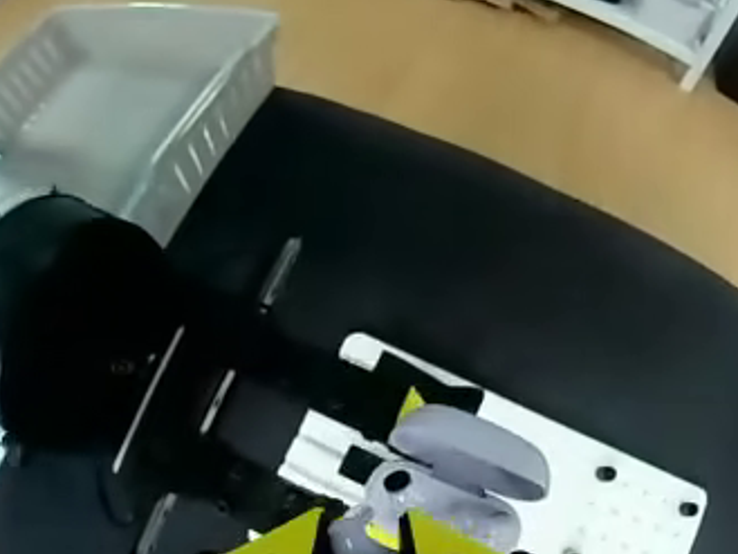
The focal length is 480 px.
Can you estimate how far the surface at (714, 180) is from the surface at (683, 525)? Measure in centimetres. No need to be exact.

roughly 150 cm

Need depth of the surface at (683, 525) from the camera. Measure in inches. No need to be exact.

It's about 10 in away.

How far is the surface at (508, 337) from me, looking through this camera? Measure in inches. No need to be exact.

Looks like 13 in.

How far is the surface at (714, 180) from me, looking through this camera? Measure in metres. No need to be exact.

Depth: 1.29 m.

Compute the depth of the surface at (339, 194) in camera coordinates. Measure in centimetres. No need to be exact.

Approximately 37 cm.

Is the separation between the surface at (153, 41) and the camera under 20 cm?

No.

